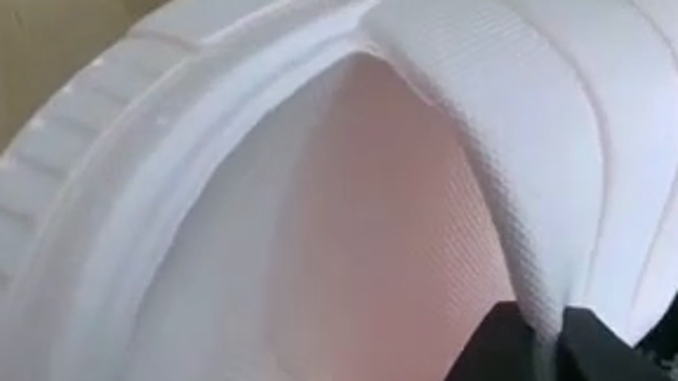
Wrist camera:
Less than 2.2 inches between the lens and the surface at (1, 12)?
no
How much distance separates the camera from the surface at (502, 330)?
about 3.7 inches
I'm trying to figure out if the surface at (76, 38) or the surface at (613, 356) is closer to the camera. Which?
the surface at (613, 356)
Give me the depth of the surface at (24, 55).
about 5.1 inches
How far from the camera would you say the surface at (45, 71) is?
about 5.2 inches
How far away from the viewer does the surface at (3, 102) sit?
about 5.1 inches
